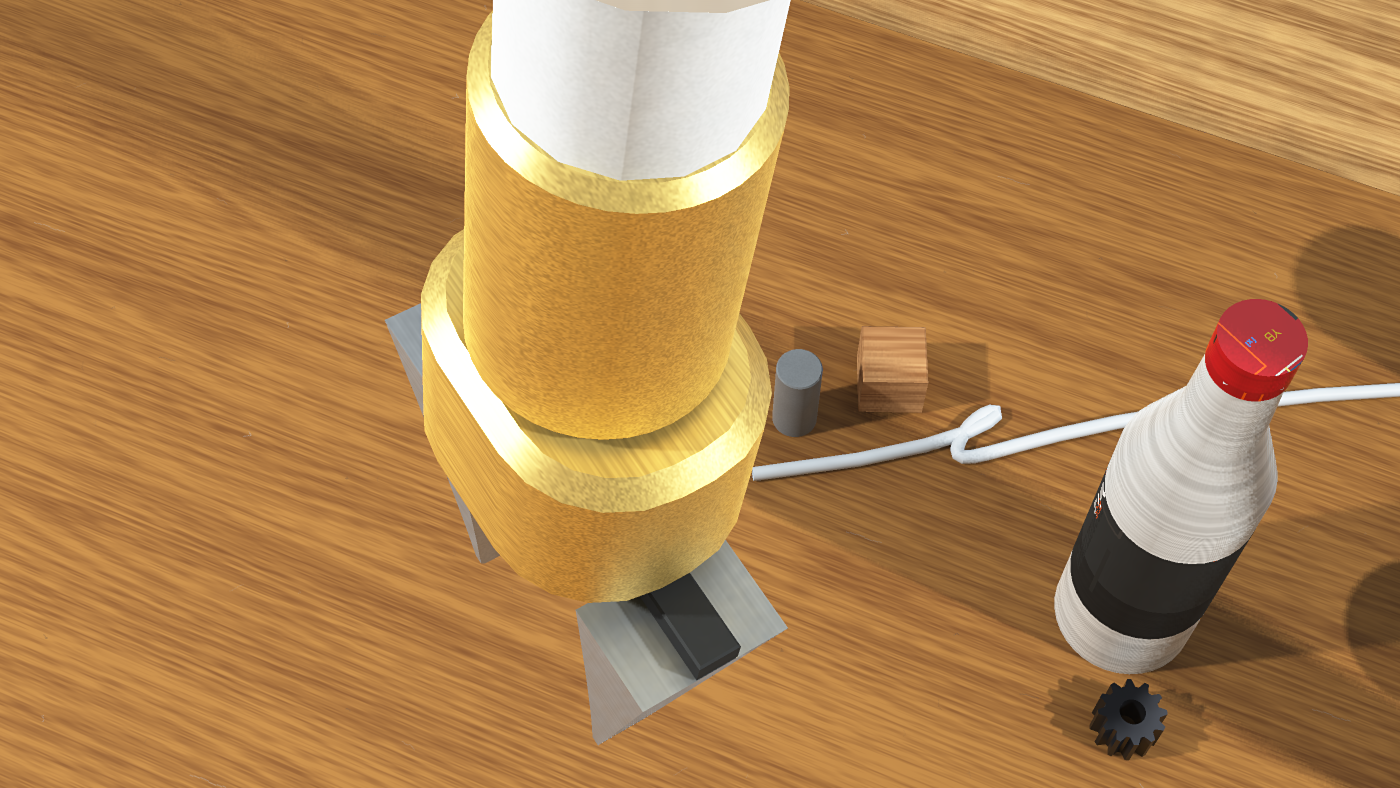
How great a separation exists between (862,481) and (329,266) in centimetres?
27.8

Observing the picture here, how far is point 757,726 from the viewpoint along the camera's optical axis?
31.64 inches

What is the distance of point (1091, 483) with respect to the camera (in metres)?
0.861

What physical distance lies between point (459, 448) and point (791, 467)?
517mm

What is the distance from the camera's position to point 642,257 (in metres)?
0.275

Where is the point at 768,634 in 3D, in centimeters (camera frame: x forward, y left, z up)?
(36.7, -1.3, -4.6)

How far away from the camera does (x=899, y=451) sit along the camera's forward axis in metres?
0.862

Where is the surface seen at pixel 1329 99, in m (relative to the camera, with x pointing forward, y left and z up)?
(1.779, -0.590, 0.276)

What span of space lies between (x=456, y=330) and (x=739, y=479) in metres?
0.057

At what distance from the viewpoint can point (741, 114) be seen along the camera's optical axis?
0.262 m

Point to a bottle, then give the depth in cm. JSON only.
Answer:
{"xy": [1181, 497], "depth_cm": 68.6}

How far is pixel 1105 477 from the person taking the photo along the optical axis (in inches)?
28.83

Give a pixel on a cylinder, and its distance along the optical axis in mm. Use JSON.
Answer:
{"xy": [797, 392], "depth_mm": 835}

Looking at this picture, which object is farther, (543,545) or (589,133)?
(543,545)

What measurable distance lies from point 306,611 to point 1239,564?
1.350 ft

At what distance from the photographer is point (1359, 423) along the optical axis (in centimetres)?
87.7

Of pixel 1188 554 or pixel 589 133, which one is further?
pixel 1188 554

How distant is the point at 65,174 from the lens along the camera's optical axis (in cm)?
94.2

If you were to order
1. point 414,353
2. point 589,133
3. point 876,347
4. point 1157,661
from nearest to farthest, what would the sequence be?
point 589,133, point 414,353, point 1157,661, point 876,347
